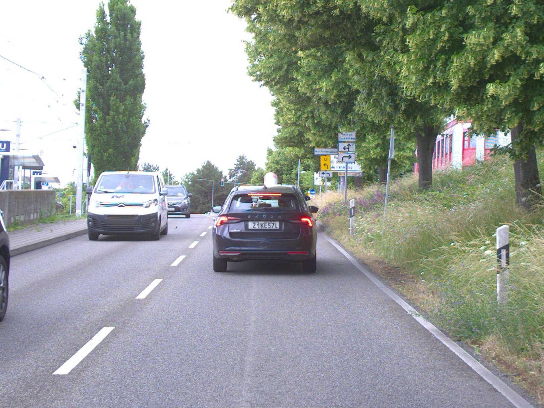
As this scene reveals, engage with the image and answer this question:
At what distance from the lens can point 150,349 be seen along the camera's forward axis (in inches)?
422

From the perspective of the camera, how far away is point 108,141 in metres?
63.3

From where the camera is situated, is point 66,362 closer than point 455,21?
Yes

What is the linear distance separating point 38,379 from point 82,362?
0.92m

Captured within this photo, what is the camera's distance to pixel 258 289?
16.8m

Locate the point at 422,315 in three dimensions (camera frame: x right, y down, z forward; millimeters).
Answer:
(1759, 1294, 13648)

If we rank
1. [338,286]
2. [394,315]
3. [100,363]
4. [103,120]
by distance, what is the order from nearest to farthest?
1. [100,363]
2. [394,315]
3. [338,286]
4. [103,120]

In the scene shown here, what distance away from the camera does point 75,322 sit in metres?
12.8

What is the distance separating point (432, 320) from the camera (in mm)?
12035

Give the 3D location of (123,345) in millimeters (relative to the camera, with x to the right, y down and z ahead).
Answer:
(-1394, 1324, 10960)

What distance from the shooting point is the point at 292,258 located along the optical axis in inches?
727

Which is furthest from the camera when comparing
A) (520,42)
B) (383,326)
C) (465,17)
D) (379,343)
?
(465,17)

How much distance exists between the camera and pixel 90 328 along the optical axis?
483 inches

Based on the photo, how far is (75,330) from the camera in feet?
39.2

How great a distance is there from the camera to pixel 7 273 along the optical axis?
12513 millimetres

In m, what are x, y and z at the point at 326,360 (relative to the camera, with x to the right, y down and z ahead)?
(0.47, 1.35, 10.08)

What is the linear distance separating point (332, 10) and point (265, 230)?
3584 mm

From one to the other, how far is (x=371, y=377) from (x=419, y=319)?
4.12 m

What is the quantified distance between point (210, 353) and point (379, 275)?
30.5 ft

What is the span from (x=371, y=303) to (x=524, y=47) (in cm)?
380

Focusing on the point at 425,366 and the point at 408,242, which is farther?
the point at 408,242

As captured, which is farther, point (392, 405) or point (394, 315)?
point (394, 315)

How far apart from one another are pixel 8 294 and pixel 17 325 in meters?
0.35
